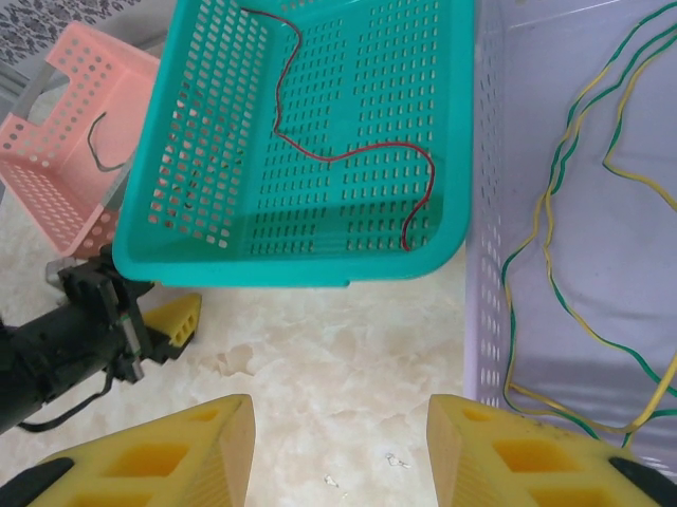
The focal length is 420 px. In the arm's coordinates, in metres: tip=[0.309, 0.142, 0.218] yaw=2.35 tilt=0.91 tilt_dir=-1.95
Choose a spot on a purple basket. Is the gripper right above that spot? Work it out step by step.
Purple basket: pixel (481, 211)
Going straight down, the gripper lands at: (486, 411)
Gap right in the picture ≈ 0.022 m
Gap up in the picture ≈ 0.105 m
Picture right, in the arm's axes = (cos(yaw), sin(yaw)) = (cos(2.35), sin(2.35)) = (-0.703, 0.711)
Picture up, in the arm's axes = (-sin(yaw), cos(yaw)) = (-0.711, -0.703)
Move = gap right * picture right + gap up * picture up = 0.022 * (-0.703, 0.711) + 0.105 * (-0.711, -0.703) = (-0.090, -0.058) m
Goal = tip + move = (0.309, 0.142) + (-0.090, -0.058) = (0.219, 0.084) m
Distance to move = sqrt((-0.090)^2 + (-0.058)^2) = 0.107 m
Lined up (within 0.02 m)? 0.107 >= 0.02, so no
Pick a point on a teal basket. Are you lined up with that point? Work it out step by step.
Teal basket: pixel (296, 277)
Going straight down, the gripper lands at: (486, 411)
Gap right in the picture ≈ -0.077 m
Gap up in the picture ≈ 0.072 m
Picture right, in the arm's axes = (cos(yaw), sin(yaw)) = (cos(2.35), sin(2.35)) = (-0.703, 0.711)
Picture up, in the arm's axes = (-sin(yaw), cos(yaw)) = (-0.711, -0.703)
Move = gap right * picture right + gap up * picture up = -0.077 * (-0.703, 0.711) + 0.072 * (-0.711, -0.703) = (0.003, -0.105) m
Goal = tip + move = (0.309, 0.142) + (0.003, -0.105) = (0.312, 0.037) m
Distance to move = sqrt(0.003^2 + (-0.105)^2) = 0.105 m
Lined up (within 0.02 m)? 0.105 >= 0.02, so no
